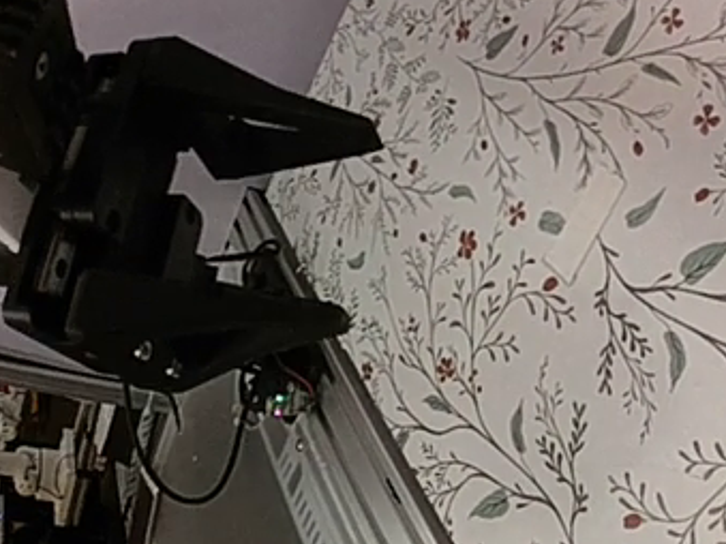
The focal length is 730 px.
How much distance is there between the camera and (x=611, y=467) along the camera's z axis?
31.6 cm

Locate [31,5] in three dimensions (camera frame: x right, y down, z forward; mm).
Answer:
(-81, -63, 156)

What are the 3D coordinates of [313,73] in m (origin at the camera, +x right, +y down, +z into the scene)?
(-0.054, -0.213, 0.769)

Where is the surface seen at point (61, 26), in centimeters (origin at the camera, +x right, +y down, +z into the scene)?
(-8.1, -6.4, 17.6)

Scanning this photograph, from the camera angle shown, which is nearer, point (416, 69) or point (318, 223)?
point (416, 69)

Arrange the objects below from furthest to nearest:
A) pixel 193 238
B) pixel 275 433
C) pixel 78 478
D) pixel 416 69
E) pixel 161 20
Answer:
pixel 78 478
pixel 161 20
pixel 275 433
pixel 416 69
pixel 193 238

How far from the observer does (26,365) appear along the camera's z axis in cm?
81.8

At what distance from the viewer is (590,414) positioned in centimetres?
33.3

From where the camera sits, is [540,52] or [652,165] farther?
[540,52]

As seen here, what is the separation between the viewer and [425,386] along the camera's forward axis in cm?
45.6

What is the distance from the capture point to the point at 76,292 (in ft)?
0.661

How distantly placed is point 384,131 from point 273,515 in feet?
1.093

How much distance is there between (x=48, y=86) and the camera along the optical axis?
0.598 feet

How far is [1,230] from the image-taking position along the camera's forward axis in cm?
21.8

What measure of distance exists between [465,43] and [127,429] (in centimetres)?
76.6

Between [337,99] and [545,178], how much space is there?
312mm

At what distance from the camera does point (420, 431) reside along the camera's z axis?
1.475 ft

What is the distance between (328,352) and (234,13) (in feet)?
1.194

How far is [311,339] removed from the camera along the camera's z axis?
0.220m

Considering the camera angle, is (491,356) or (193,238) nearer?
(193,238)

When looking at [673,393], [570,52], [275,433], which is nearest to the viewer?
[673,393]

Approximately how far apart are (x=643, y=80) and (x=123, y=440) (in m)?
0.910

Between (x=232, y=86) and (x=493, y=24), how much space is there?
29.3cm
